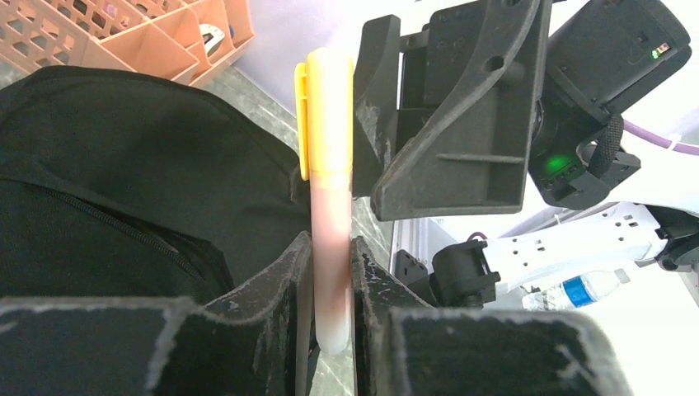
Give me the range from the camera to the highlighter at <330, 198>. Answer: 4.9 inches
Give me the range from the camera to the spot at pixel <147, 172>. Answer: 12.1 inches
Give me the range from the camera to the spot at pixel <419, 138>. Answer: 5.2 inches
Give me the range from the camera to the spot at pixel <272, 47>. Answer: 24.3 inches
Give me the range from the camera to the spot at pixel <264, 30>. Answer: 23.7 inches
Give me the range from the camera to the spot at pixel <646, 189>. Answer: 12.5 inches
